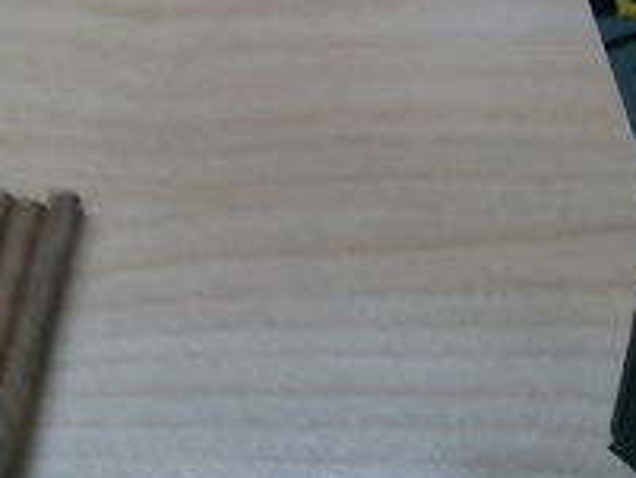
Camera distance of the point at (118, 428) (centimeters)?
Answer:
12.2
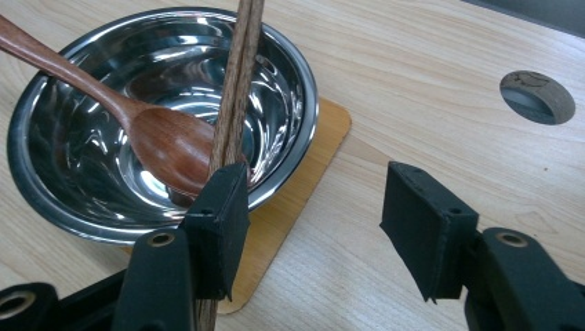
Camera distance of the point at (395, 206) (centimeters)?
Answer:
9.1
